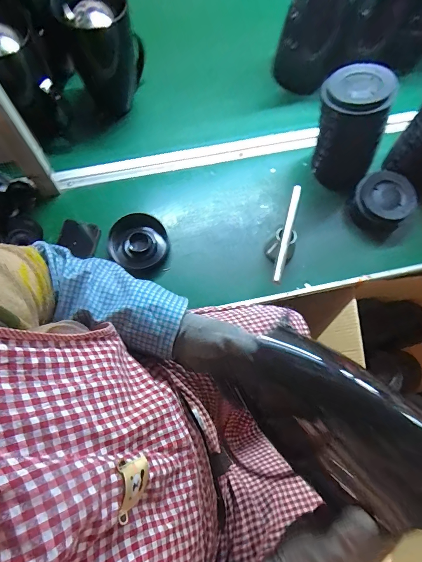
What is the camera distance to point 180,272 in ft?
2.051

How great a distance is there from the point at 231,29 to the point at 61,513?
96.7cm

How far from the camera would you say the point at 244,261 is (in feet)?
2.148

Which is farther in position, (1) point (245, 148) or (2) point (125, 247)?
(1) point (245, 148)

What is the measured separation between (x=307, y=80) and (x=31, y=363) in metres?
0.866

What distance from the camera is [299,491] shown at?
1.463 feet

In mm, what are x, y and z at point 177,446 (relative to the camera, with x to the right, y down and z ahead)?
(-35, 173, 288)

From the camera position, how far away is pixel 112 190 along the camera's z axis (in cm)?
68.2

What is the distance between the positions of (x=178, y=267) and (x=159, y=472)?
430mm

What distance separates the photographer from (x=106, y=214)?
0.655 meters

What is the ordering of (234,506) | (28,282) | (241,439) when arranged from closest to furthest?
(28,282)
(234,506)
(241,439)

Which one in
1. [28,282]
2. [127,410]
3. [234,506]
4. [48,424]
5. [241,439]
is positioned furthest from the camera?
[241,439]

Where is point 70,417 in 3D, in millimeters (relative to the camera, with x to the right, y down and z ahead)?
(-111, 108, 217)

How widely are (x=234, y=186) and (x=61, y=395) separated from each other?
1.934 feet

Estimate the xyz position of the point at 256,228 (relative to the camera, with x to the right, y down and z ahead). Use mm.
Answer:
(94, -101, 683)

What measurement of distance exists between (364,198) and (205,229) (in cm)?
33.7

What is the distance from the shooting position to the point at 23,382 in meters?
0.212

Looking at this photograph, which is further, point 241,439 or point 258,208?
point 258,208

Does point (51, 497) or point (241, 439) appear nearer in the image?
point (51, 497)

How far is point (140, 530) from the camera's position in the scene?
21.1 centimetres

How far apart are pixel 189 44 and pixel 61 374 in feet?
2.697

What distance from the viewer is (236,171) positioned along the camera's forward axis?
72.6cm

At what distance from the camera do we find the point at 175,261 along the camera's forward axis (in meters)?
0.630
